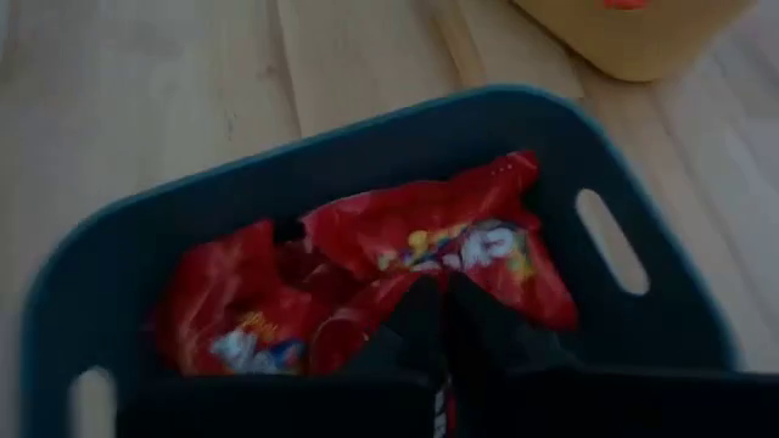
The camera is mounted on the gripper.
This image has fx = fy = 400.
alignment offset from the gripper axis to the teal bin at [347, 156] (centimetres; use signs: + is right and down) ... [-2.4, -3.2]
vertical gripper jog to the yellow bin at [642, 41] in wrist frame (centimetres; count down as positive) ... -6.8
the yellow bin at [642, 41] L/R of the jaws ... right
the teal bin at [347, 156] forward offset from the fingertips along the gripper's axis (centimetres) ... 2.1
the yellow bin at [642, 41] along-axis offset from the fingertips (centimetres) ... 8.3
